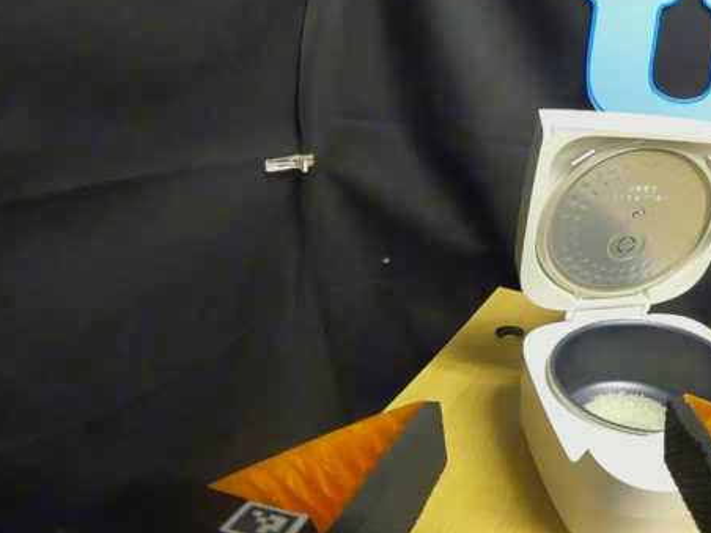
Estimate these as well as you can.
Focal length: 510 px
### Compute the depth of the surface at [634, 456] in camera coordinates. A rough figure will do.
12 in

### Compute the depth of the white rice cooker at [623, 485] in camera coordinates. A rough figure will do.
11 in

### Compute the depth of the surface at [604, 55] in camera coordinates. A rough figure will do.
26 in

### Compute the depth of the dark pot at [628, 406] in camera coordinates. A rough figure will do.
20 in

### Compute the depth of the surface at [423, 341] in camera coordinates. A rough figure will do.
42 in

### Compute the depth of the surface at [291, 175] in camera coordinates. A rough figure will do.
38 in

